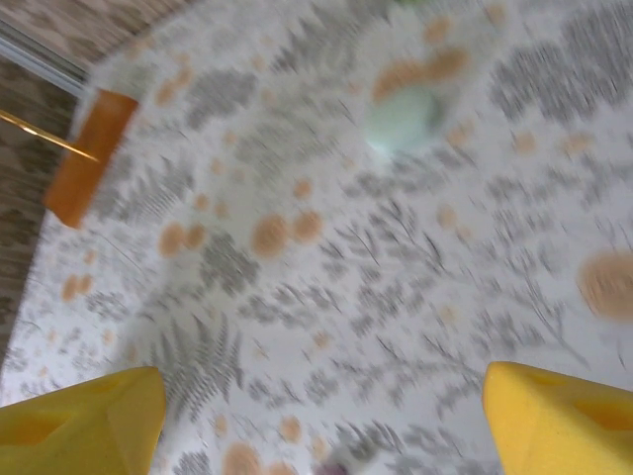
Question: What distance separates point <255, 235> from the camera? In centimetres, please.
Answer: 37 centimetres.

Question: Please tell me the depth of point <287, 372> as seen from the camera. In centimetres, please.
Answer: 31 centimetres.

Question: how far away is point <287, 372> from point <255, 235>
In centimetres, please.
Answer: 13 centimetres.

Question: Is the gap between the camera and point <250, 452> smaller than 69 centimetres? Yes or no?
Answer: Yes.

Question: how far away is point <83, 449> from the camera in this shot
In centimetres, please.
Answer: 6 centimetres.

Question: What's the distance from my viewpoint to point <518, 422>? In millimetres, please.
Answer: 79 millimetres.

